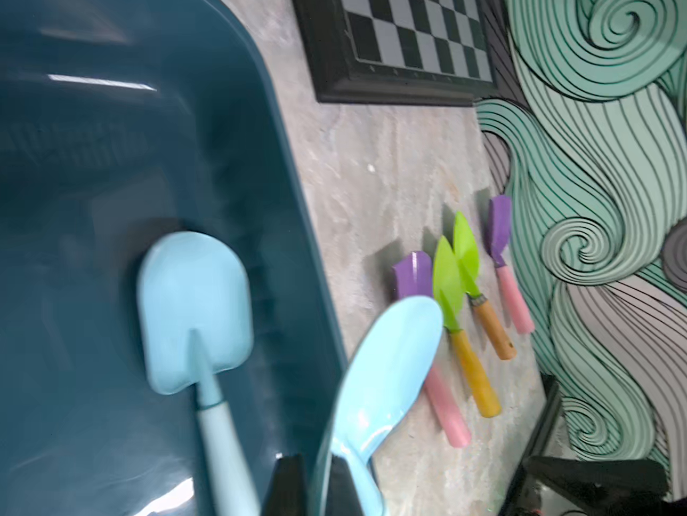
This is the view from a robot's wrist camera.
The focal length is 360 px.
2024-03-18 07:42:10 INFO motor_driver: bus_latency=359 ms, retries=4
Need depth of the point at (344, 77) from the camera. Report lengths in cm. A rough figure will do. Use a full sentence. From the viewpoint of this photo, the point at (344, 77) is 31 cm away.
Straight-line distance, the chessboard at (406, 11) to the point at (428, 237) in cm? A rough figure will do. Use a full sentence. The actual distance between the chessboard at (406, 11) and the point at (428, 237) is close to 23 cm.
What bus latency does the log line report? The log line reports a bus latency of 359 ms.
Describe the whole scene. A large dark teal bin with a light blue spatula inside sits on a marbled grey surface, and a light blue spoon is in front of the camera at the bottom. Small tools with purple or green heads and pink, yellow or brown handles lie to the right of the bin, with a checkered board above them. A swirling pattern in green, grey and pale pink fills the right side.
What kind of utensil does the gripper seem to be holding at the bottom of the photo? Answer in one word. Spoon
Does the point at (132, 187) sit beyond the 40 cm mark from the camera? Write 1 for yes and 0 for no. 0
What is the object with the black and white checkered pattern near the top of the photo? It looks like a chessboard with a dark frame.
